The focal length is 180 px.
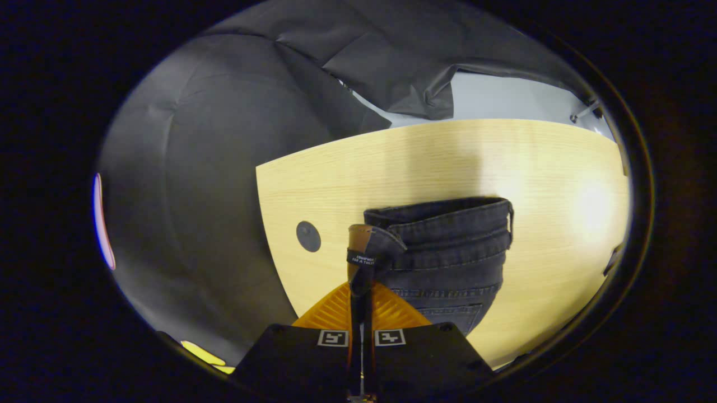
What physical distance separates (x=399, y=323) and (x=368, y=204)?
15.8cm

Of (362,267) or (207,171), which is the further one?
(207,171)

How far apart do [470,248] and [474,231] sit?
20mm

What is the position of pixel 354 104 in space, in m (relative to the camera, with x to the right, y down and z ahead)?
(-0.023, -0.491, 0.651)

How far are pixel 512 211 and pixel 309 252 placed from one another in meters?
0.298

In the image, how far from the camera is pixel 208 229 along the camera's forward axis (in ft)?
0.903

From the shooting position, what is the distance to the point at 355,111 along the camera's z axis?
0.682 meters

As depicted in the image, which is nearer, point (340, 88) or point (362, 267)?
point (362, 267)

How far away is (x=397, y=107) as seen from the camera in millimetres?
743

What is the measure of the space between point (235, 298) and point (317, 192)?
0.382 m

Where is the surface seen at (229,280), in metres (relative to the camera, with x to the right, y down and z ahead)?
(-0.307, 0.200, 0.304)

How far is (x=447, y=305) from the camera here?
6.25 inches

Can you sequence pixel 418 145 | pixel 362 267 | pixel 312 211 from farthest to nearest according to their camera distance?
1. pixel 312 211
2. pixel 418 145
3. pixel 362 267

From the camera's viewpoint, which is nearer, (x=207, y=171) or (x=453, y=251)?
(x=453, y=251)

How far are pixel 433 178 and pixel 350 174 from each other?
0.101m

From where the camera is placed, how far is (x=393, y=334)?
0.204 feet

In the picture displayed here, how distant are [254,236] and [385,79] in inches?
31.64

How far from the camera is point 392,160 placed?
0.195 meters

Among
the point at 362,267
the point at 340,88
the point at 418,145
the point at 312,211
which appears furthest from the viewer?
the point at 340,88

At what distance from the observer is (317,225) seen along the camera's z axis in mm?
262

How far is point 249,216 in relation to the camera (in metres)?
0.363

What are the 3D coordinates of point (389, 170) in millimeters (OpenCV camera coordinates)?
(34, -46, 199)

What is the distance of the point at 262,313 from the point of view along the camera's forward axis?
1.209 feet
